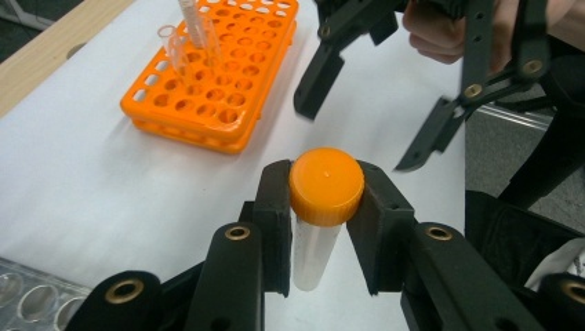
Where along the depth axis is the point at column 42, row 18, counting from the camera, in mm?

It's about 1411 mm away.

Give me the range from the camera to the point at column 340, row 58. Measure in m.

Maybe 0.175 m.

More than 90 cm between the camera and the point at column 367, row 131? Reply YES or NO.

NO

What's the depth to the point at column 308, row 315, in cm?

Roughly 24.6 cm.

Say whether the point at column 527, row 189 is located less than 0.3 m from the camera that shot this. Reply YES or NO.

NO

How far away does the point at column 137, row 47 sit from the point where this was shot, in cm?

I'd estimate 39.8 cm.

